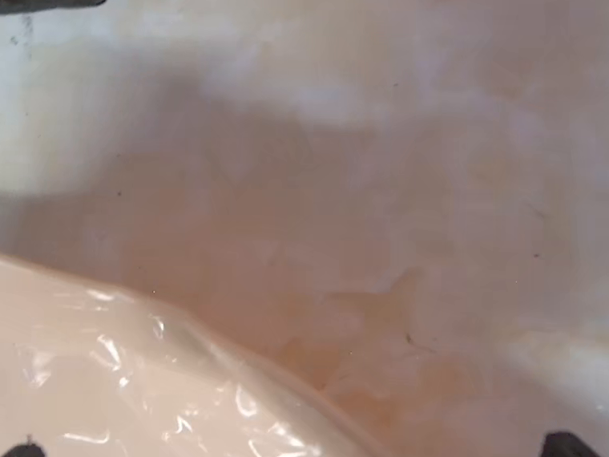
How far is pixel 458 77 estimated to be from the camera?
0.462 ft

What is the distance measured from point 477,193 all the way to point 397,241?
0.03 meters

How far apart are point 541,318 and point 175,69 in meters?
0.12

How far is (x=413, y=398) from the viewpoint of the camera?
6.22 inches

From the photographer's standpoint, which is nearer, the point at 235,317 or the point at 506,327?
the point at 506,327

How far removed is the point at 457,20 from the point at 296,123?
0.05 m

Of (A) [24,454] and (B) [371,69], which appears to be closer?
(A) [24,454]

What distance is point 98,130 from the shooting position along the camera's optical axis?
17.8cm

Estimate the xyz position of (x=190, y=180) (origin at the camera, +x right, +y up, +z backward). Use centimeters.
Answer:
(-3.7, 1.5, -17.0)

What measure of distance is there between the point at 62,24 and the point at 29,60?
0.02 metres

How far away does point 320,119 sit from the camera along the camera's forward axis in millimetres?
154

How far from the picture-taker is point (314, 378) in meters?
0.17

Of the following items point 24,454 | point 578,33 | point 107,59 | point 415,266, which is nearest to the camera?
point 24,454

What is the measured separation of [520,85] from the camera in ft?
0.45

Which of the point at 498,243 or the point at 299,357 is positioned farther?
the point at 299,357

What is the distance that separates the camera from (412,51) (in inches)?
5.65

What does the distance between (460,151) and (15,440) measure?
0.543 ft

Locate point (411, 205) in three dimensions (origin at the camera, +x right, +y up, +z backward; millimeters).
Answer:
(29, 7, -150)

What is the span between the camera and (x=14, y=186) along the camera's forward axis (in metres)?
0.19

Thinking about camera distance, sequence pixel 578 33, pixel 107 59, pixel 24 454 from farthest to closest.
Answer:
pixel 107 59 > pixel 578 33 > pixel 24 454

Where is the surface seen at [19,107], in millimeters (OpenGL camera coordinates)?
(-102, 41, -187)

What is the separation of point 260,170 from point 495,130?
68 millimetres

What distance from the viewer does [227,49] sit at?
16.0 centimetres
